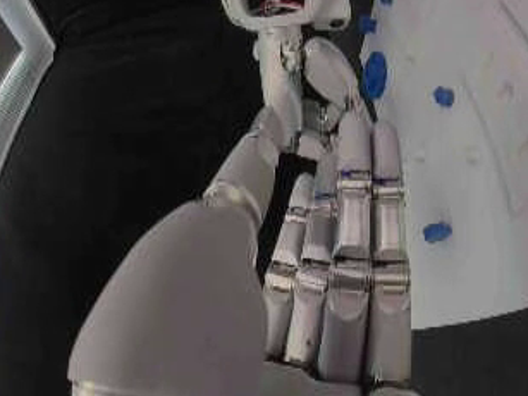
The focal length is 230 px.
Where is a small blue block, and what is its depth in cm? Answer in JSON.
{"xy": [374, 78], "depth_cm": 27.4}
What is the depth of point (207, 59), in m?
0.916
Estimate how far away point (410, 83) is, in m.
0.217
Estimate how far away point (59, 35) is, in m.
1.083
